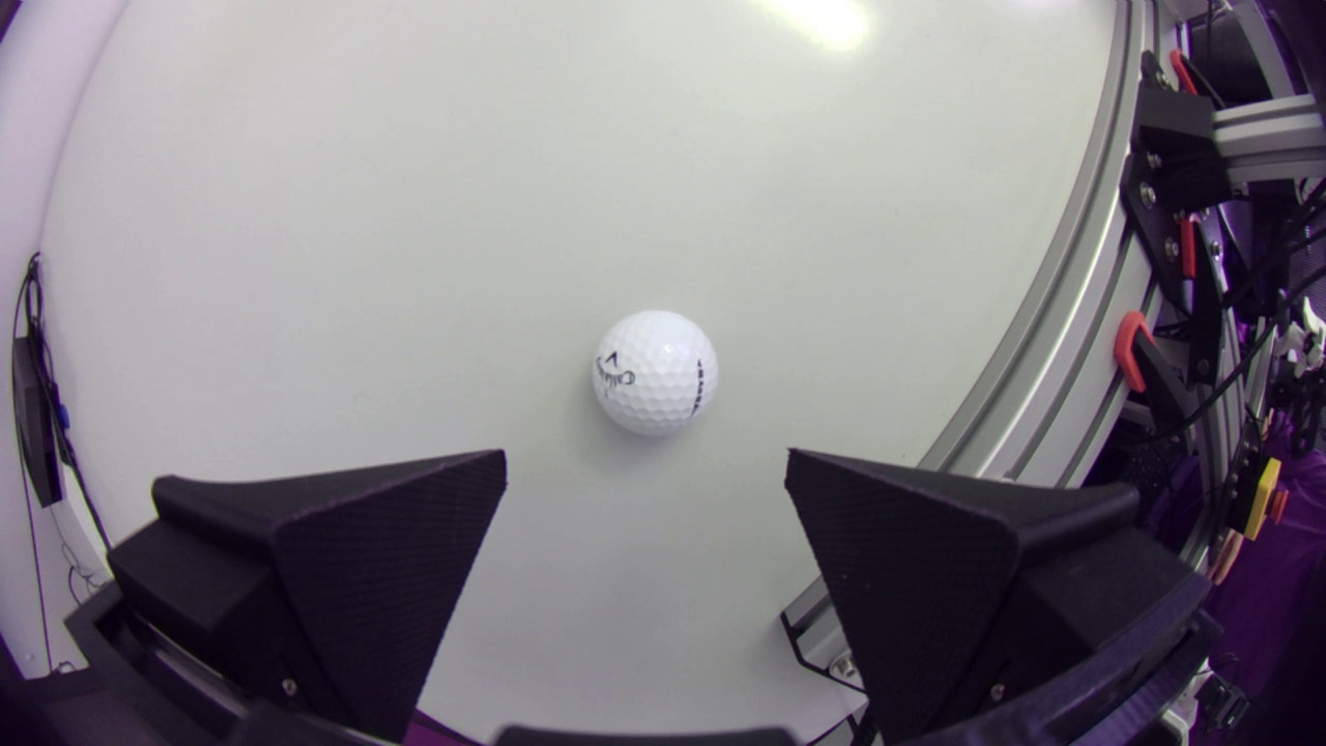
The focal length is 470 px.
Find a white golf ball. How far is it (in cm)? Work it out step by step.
Position in the image: (655, 371)
Endpoints: (609, 417), (699, 327)
Size in the image = √((699 - 609)² + (417 - 327)²) = 127 px
Real size ≈ 4.2 cm
Depth = focal length · real size / size in the image = 470 · 4.2 / 127 = 15.5 cm
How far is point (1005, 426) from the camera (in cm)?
14.8
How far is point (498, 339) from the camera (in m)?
0.186
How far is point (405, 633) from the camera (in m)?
0.062
